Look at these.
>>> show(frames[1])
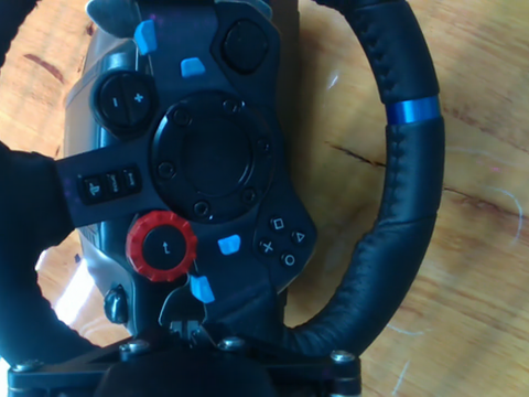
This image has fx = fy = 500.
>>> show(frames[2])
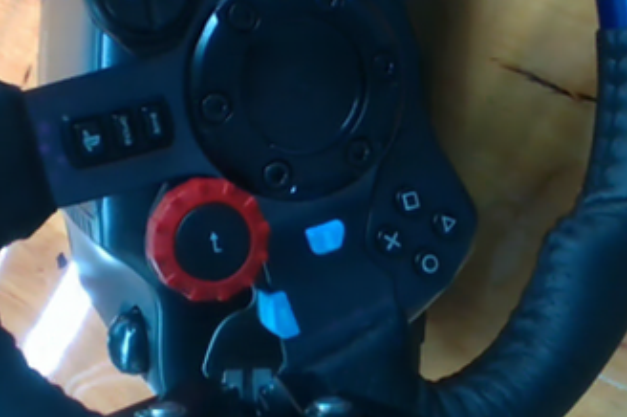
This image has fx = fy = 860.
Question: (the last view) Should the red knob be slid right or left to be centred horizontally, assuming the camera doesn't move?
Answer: Right

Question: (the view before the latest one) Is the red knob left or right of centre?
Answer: Left

